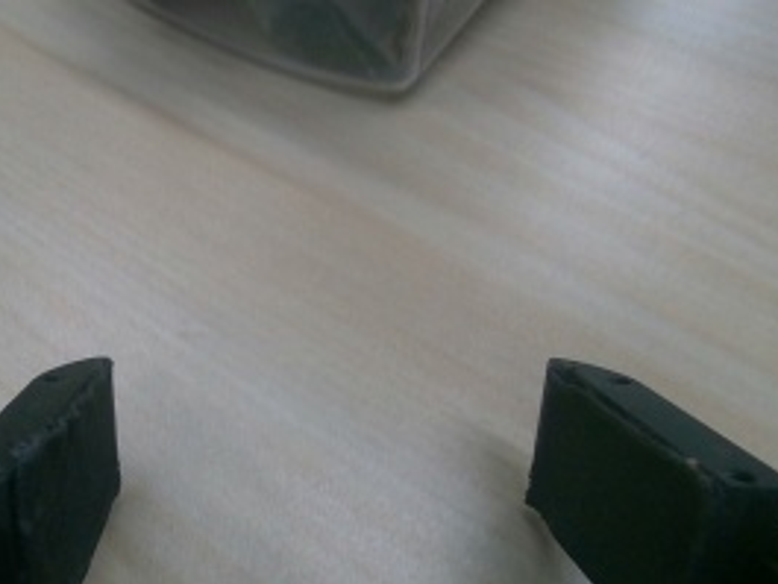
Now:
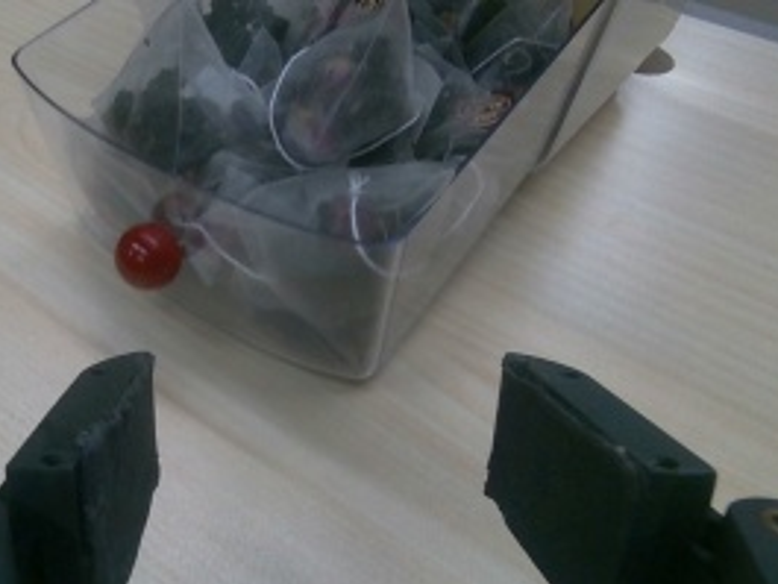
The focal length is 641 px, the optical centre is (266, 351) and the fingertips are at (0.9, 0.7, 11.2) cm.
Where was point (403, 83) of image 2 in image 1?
out of view
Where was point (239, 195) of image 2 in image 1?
out of view
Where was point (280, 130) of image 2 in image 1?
out of view
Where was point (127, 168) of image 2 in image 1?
out of view
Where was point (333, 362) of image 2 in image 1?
[365, 73]
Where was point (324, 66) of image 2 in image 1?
out of view
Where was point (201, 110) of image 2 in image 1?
out of view
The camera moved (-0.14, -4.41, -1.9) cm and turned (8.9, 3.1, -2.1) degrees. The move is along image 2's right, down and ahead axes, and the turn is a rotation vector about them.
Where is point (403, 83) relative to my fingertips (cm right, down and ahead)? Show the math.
In image 1: out of view, so can't triangulate
Estimated depth ≈ 16.2 cm
Right of the camera = (x − centre x) × depth / focal length = (403 − 266) × 16.2 / 641 = 3.5 cm
Down from the camera = (y − centre y) × depth / focal length = (83 − 351) × 16.2 / 641 = -6.8 cm
From the fingertips = (right, down, depth) − fingertips = (3.5, -6.8, 16.2) − (0.9, 0.7, 11.2) = (2.6, -7.5, 5.0) cm
Between the fingers? no
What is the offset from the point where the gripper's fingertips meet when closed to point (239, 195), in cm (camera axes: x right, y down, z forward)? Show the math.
In image 1: out of view, so can't triangulate
Estimated depth ≈ 15.5 cm
Right of the camera = (x − centre x) × depth / focal length = (239 − 266) × 15.5 / 641 = -0.7 cm
Down from the camera = (y − centre y) × depth / focal length = (195 − 351) × 15.5 / 641 = -3.8 cm
From the fingertips = (right, down, depth) − fingertips = (-0.7, -3.8, 15.5) − (0.9, 0.7, 11.2) = (-1.6, -4.5, 4.3) cm
Between the fingers? no
